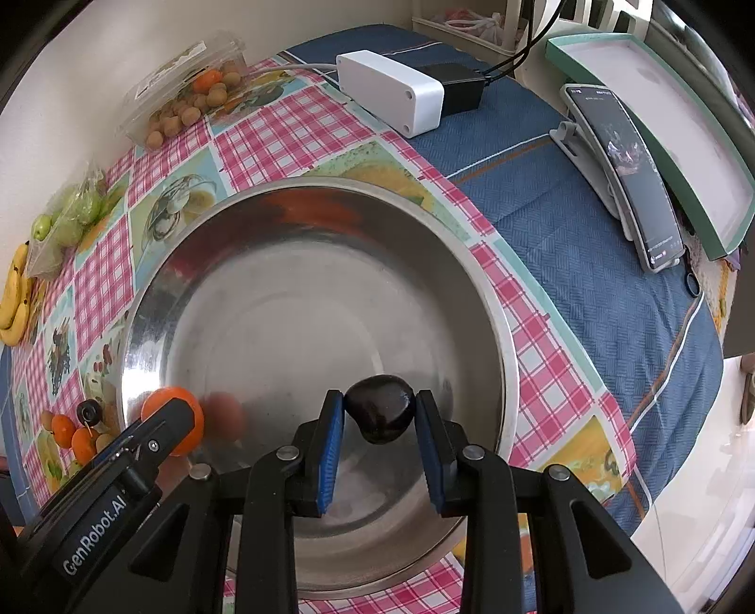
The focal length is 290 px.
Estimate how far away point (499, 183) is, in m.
0.180
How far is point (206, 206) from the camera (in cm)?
20.0
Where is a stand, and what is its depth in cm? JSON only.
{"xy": [588, 167], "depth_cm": 17.5}
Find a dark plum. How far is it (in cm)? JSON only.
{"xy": [380, 407], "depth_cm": 11.2}
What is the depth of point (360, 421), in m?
0.115
